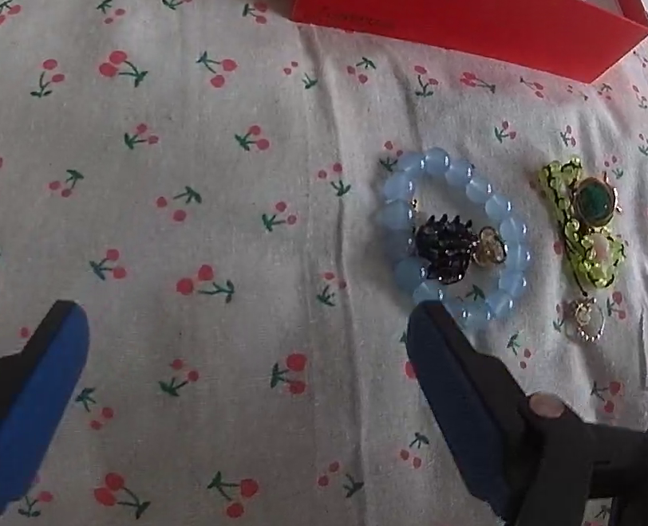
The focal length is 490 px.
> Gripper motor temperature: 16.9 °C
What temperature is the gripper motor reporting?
16.9 °C
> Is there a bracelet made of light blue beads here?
Yes, there is.
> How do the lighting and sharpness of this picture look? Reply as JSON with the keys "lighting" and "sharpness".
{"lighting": "dim", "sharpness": "slightly soft"}
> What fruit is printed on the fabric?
Red cherries
> am i right that the red box at (465, 15) is further from camera than pixel (102, 465)
Yes or no?
Yes
> depth of pixel (480, 432)
Reply in plain English.
Estimated at 8.1 centimeters.
